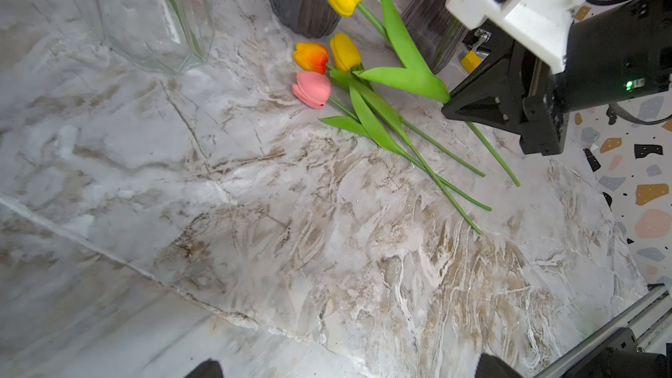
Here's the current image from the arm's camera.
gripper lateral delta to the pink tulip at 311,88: Left 4.4 cm
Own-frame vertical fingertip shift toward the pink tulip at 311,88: Up
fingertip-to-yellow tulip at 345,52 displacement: Left 0.5 cm; up 11.5 cm; forward 30.9 cm
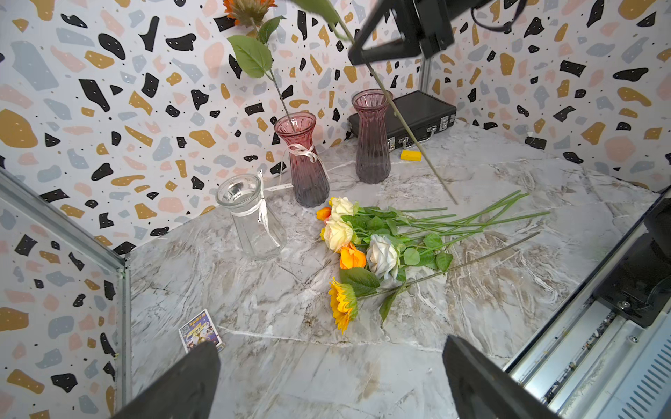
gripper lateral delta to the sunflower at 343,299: Right 2.1 cm
